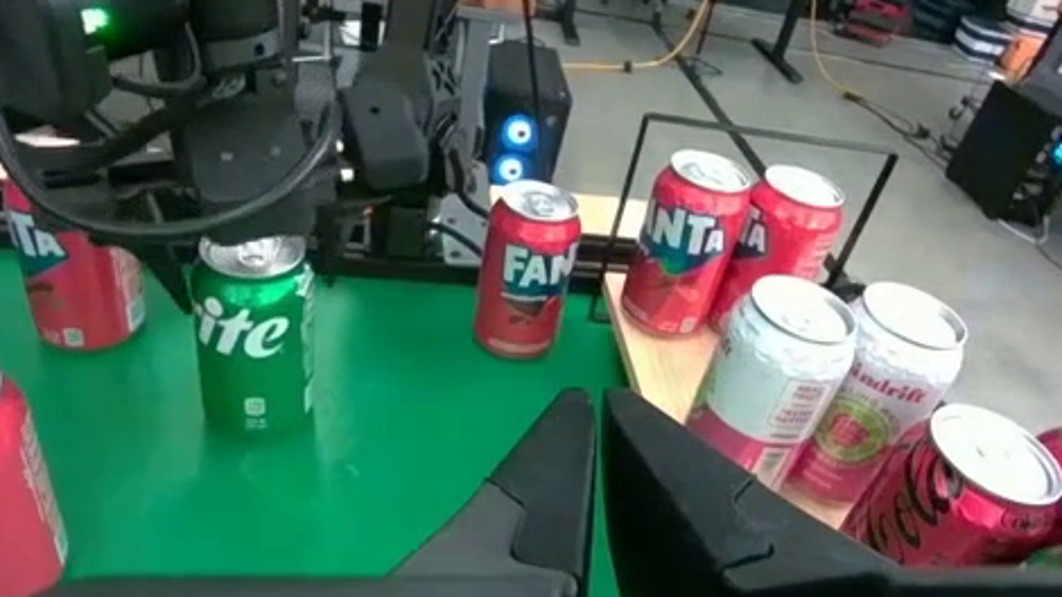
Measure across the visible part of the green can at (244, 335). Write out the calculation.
Actual size ≈ 6.0 cm
Edge pixels: (195, 335), (310, 335)
Size in the image = 310 - 195 = 115 px
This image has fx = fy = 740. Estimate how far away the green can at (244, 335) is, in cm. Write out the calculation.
Depth = focal length * actual size / size in the image = 740 * 6.0 / 115 = 38.6 cm
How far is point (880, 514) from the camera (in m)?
0.32
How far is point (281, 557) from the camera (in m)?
0.39
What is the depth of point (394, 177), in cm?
38.0
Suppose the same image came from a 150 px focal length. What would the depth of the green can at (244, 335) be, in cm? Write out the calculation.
Depth = focal length * actual size / size in the image = 150 * 6.0 / 115 = 7.8 cm
